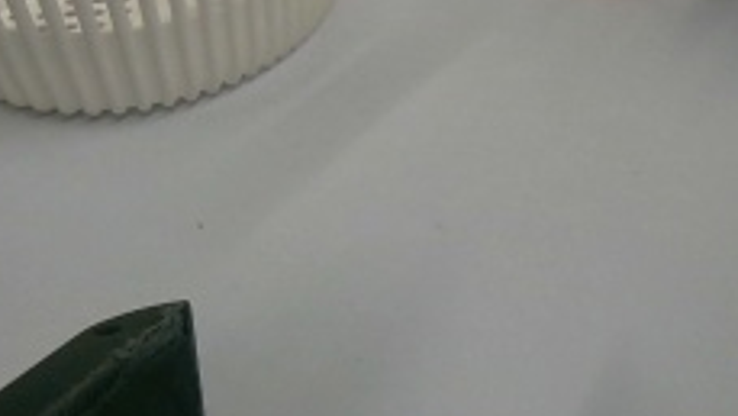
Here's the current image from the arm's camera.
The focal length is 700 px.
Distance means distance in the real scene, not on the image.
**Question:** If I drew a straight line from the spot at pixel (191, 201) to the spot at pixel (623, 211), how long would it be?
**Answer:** 13.0 cm

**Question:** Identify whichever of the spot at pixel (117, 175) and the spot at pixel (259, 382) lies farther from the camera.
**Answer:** the spot at pixel (117, 175)

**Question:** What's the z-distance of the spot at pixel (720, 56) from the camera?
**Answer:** 27.9 cm

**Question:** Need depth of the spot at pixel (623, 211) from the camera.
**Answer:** 21.3 cm

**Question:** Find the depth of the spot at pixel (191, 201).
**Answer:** 21.1 cm

